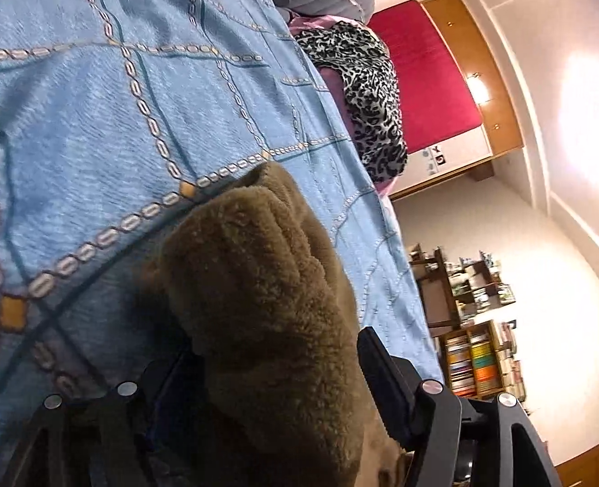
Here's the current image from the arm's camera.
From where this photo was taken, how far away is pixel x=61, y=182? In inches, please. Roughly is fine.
approx. 3 in

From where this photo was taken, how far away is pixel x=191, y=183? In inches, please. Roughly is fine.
approx. 7 in

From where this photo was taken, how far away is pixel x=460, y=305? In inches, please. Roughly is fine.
approx. 116 in

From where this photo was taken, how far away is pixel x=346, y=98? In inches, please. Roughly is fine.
approx. 35 in

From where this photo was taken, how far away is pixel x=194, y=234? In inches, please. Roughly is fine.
approx. 3 in

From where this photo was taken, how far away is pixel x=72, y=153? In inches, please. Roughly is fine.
approx. 4 in

